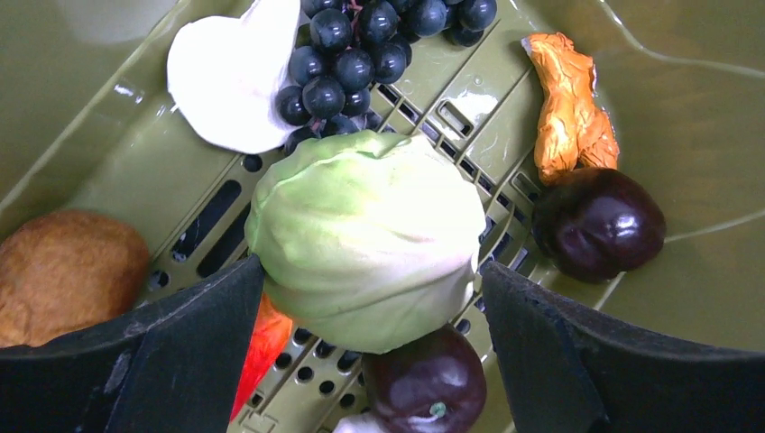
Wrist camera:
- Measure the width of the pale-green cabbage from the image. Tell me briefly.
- A grasp on the pale-green cabbage requires a jaw opening of about 82 millimeters.
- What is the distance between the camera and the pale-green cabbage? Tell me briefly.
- The camera sees the pale-green cabbage at a depth of 129 millimeters.
